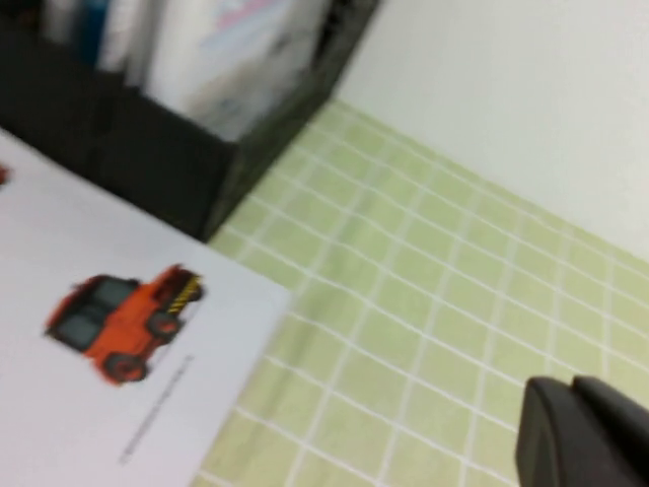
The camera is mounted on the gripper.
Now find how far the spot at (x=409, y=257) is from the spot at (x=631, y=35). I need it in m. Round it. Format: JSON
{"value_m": 0.25}
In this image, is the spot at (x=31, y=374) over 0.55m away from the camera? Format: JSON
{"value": false}
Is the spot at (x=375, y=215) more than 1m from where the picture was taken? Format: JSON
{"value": false}
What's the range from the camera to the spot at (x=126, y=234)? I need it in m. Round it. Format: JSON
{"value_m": 0.38}
